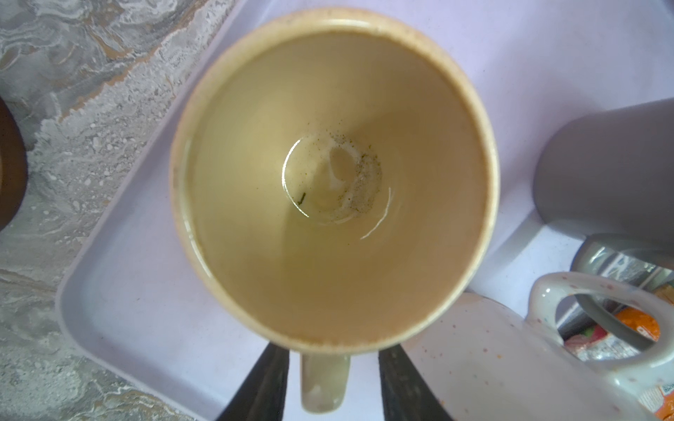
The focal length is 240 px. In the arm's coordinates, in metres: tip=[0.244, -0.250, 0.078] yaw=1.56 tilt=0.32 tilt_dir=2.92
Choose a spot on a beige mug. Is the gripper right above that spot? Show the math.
Beige mug: pixel (331, 182)
Spot straight below the gripper: (334, 340)
Error right in the picture ≈ 0.002 m
Error up in the picture ≈ 0.056 m
Picture right, in the arm's axes = (cos(yaw), sin(yaw)) = (cos(1.56), sin(1.56)) = (0.011, 1.000)
Picture up, in the arm's axes = (-sin(yaw), cos(yaw)) = (-1.000, 0.011)
Move = error right × picture right + error up × picture up = 0.002 × (0.011, 1.000) + 0.056 × (-1.000, 0.011) = (-0.056, 0.003) m
Goal = tip + move = (0.244, -0.250) + (-0.056, 0.003) = (0.188, -0.247) m
Distance to move = √((-0.056)² + 0.003²) = 0.056 m
Lined up (within 0.02 m)? 0.056 ≥ 0.02, so no
